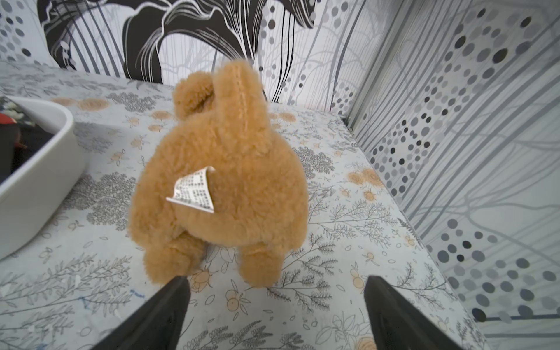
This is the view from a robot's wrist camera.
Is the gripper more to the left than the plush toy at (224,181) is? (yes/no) No.
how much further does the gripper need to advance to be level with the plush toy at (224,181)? Approx. 0.040 metres.
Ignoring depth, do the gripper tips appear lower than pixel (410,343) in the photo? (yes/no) No.
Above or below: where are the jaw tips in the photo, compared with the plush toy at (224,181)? Below.
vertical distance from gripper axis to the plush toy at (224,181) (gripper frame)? Up 0.032 metres.
